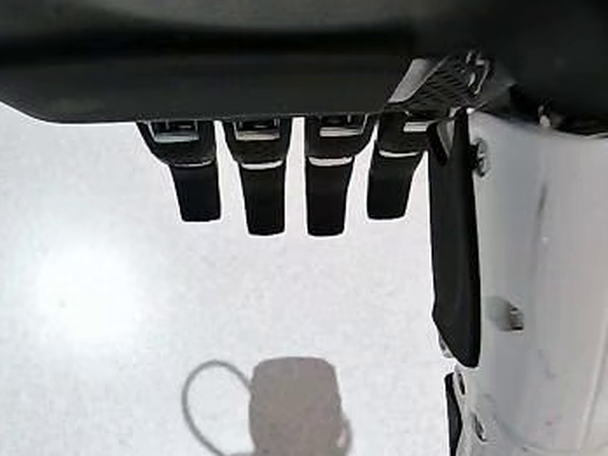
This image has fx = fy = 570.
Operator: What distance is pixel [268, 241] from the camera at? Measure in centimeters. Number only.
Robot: 67.4
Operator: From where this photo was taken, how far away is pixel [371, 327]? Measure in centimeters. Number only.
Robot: 62.3
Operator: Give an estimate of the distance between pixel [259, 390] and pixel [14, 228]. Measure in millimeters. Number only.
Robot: 353
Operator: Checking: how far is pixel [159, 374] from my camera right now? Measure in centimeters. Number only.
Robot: 57.7
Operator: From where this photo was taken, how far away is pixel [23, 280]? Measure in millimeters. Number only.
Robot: 630
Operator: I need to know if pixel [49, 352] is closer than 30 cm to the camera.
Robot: No.
